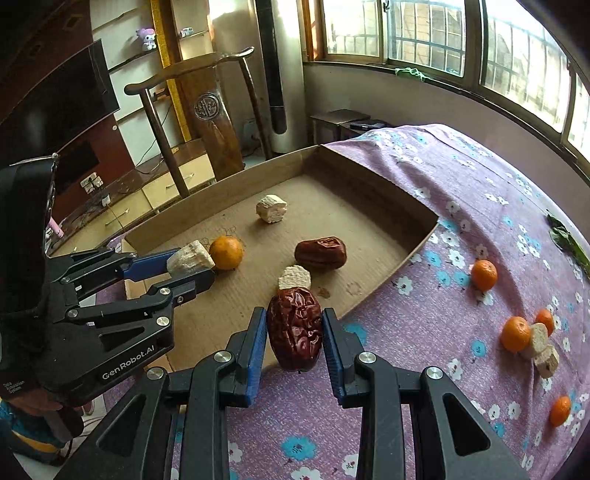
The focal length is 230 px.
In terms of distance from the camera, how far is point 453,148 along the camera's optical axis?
0.401 metres

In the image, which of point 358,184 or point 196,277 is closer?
point 196,277

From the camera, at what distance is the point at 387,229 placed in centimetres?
24.6

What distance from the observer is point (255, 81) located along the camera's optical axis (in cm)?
149.2

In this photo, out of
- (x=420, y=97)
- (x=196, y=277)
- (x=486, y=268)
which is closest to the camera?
(x=196, y=277)

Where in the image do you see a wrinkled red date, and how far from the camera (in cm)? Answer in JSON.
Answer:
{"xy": [294, 328], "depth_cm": 10.5}

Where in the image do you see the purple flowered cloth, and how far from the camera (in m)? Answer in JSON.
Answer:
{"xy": [443, 206], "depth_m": 0.262}

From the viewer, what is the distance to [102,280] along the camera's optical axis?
0.125m

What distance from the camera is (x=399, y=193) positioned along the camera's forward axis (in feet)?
0.779

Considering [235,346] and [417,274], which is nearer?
[235,346]

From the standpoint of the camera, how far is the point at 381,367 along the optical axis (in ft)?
0.227

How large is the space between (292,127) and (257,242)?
72.15 inches

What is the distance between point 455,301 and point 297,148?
199.8 centimetres

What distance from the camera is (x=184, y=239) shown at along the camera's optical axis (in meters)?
0.256

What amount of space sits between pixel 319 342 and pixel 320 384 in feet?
0.250

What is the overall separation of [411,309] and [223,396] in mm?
183

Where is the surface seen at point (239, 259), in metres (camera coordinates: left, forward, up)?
(0.049, 0.212, -0.004)

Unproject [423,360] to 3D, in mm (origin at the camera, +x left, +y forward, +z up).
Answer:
(-112, 154, -90)

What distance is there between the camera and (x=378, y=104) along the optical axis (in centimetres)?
121.5
